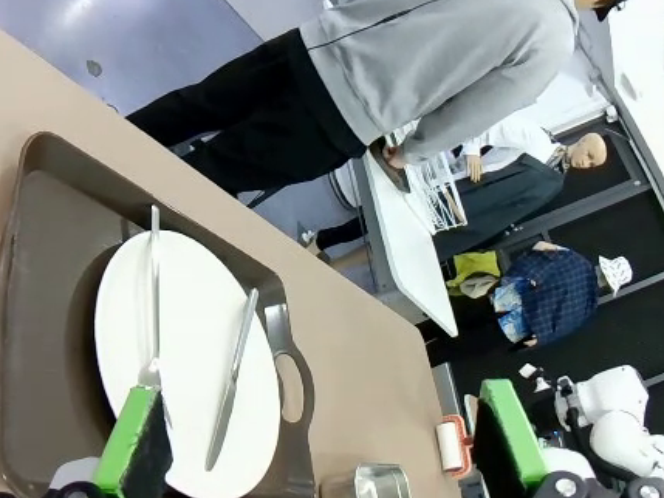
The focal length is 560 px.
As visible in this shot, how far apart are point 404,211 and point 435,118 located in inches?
17.70

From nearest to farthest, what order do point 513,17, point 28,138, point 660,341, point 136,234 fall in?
point 28,138, point 136,234, point 513,17, point 660,341

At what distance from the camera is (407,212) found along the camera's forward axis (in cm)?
174.8

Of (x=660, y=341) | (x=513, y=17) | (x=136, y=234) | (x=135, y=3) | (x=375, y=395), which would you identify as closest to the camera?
(x=136, y=234)

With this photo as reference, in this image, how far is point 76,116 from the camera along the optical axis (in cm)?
48.6

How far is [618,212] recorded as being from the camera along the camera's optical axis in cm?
420.4

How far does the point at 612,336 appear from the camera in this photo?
3980 mm

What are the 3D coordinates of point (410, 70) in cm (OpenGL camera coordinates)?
(17.5, 39.2, -118.5)

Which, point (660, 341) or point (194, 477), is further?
point (660, 341)

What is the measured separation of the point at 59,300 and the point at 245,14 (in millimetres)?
3305

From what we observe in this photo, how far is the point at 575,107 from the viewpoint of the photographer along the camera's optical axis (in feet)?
14.845

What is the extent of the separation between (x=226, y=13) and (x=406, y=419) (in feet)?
9.209

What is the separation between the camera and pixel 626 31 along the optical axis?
3.610 m

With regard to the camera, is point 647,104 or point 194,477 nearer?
point 194,477

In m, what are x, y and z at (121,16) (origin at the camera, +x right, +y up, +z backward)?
(-0.871, 0.970, -2.087)

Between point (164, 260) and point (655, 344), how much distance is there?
424.7 cm

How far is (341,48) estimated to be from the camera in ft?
3.989

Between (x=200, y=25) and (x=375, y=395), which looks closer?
(x=375, y=395)

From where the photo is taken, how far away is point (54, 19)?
1.686 meters

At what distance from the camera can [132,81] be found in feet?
6.637

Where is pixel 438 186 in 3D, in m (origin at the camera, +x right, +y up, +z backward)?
(0.426, 0.248, -2.201)

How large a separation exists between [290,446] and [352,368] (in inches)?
10.89

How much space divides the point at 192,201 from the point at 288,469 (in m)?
0.322
